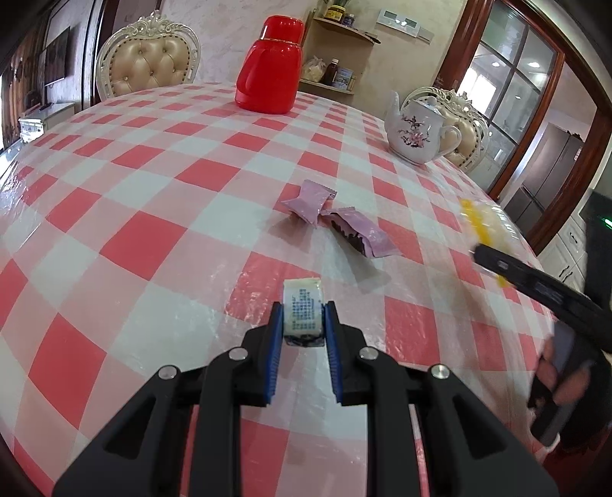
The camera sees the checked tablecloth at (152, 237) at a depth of 15.4 centimetres.
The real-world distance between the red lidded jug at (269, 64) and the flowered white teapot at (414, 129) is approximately 32.7 centimetres.
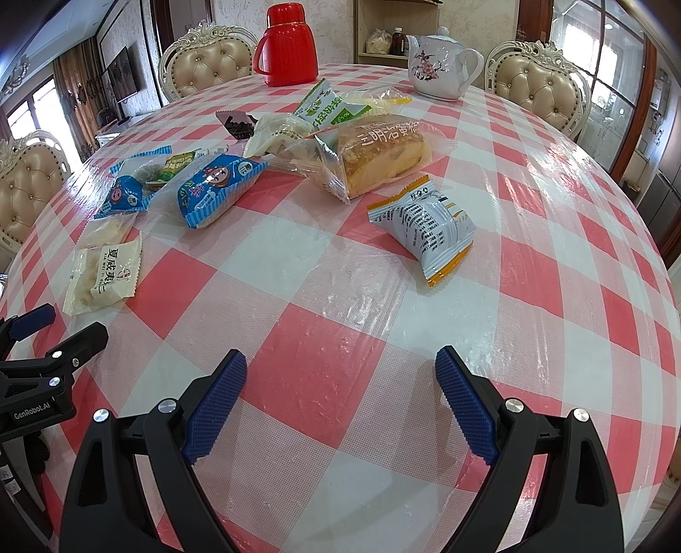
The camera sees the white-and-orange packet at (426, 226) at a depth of 13.5 centimetres.
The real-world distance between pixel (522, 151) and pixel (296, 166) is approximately 32.7 centimetres.
